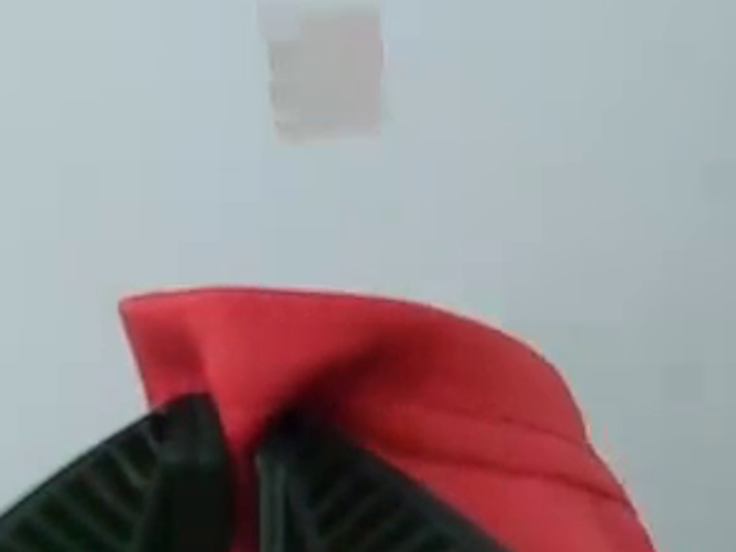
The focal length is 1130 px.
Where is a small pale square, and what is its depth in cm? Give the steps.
Pixel: (321, 66)
Edges: (318, 4), (327, 138)
Size in pixels = √((327 − 318)² + (138 − 4)²) = 134 px
Real size ≈ 6.8 cm
Depth = focal length × real size ÷ size in pixels = 1130 × 6.8 ÷ 134 = 57.3 cm
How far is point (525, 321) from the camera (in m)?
0.637
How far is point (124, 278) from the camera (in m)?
0.570
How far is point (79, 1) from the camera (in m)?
0.535
